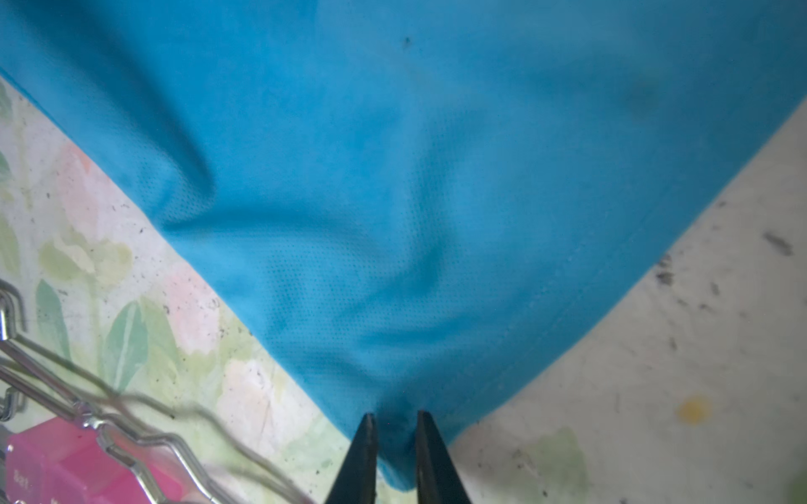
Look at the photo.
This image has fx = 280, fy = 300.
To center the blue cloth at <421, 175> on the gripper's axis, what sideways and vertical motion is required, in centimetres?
0.7 centimetres right; 7.1 centimetres up
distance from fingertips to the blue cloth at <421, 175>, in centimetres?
7.7 centimetres
